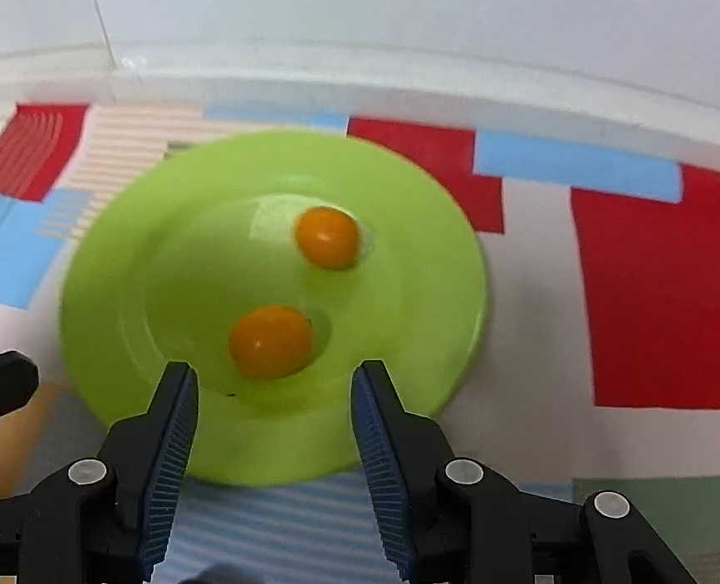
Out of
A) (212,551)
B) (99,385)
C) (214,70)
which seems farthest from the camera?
(214,70)

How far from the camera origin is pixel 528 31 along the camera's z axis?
0.279m

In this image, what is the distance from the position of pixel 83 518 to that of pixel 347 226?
0.207m

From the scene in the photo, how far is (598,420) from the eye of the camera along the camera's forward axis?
0.227m

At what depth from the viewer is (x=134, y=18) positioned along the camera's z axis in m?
0.299

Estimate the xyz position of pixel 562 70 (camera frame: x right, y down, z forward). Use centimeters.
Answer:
(13.9, -14.0, 29.6)

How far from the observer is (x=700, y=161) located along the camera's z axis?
306 millimetres

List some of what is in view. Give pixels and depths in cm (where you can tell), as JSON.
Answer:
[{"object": "worktop", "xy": [705, 464]}, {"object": "green plate", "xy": [117, 282], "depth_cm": 25.0}, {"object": "patchwork cloth", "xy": [690, 289], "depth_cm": 26.9}, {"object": "white counter", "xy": [556, 100], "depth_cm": 30.3}]

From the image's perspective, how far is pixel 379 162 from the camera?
0.299 m

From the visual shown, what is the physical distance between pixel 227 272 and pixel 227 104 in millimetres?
140

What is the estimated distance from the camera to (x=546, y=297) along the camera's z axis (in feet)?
0.879

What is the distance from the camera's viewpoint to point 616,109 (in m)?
0.300

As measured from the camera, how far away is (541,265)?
0.281 metres

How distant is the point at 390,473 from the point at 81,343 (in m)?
0.196

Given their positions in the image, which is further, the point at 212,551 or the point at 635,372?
the point at 635,372

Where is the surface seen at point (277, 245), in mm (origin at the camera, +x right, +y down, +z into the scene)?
(-45, -26, 277)

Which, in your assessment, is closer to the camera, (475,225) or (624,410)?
(624,410)

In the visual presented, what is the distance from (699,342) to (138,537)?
29.5cm
